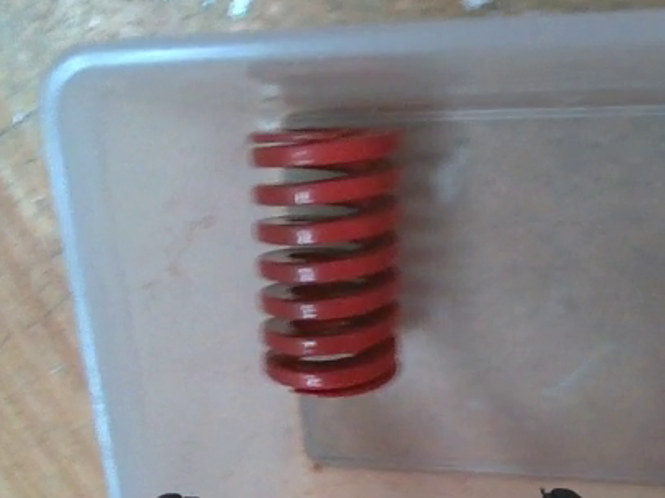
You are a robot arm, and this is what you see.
- the tray located at (74, 256) depth (from camera): 17 cm.
- range to the spot at pixel (215, 228): 16 cm.
- the spot at pixel (27, 387)-the red spring located at (325, 259) closer to camera: The red spring located at (325, 259).
- the spot at pixel (192, 384) depth estimate: 17 cm.
